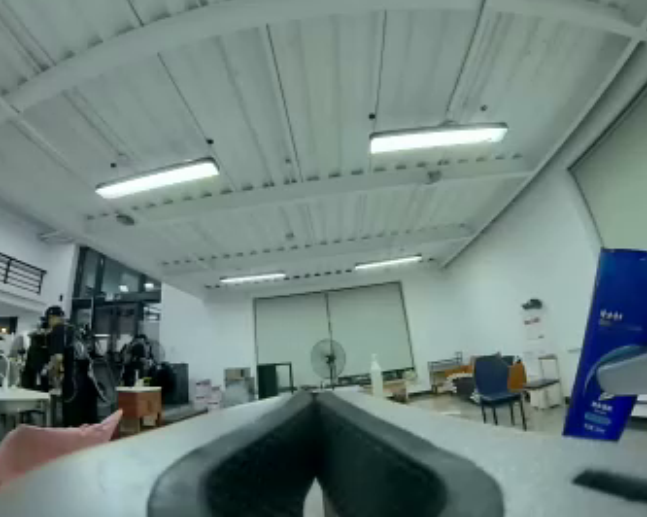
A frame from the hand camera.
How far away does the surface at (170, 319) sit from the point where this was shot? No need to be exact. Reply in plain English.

5.7 meters from the camera.

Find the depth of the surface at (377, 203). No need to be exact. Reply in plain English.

3.6 meters.

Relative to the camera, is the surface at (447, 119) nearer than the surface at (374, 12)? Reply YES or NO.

NO

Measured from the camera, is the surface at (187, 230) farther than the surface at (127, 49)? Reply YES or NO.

YES

